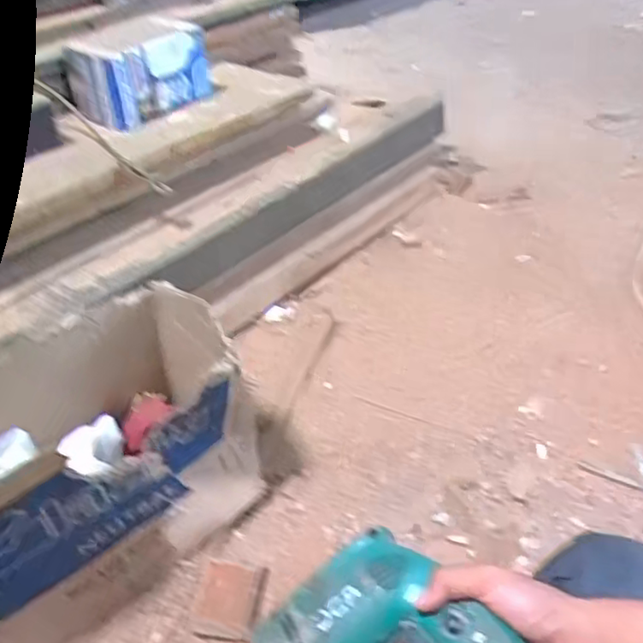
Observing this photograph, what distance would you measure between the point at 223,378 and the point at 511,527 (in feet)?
1.234

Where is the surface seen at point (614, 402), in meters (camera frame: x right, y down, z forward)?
(0.401, 0.111, 0.871)

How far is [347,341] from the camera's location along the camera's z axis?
1026 millimetres

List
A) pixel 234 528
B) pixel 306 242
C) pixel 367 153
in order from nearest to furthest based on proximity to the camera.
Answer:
pixel 234 528 → pixel 306 242 → pixel 367 153

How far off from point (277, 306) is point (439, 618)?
0.718 meters

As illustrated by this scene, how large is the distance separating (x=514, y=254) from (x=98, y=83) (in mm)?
793

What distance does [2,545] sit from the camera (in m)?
0.553

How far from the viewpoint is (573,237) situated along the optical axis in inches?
47.10

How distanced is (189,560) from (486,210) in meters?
0.920

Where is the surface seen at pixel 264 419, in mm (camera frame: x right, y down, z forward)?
(-78, 135, 878)

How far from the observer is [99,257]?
101.6 centimetres

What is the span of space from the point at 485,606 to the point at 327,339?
62.5 centimetres

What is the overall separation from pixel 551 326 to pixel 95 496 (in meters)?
0.739

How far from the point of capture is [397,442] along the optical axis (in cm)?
83.7

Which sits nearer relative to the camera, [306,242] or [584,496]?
[584,496]

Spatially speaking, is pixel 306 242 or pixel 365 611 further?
pixel 306 242

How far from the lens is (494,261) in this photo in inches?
46.66

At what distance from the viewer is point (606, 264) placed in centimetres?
111.9

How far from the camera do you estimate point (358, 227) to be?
1251mm

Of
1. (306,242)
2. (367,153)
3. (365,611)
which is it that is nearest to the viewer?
(365,611)

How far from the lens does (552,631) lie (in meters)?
0.409

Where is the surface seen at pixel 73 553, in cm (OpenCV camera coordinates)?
(-23.5, 22.0, 60.3)

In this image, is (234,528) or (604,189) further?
(604,189)
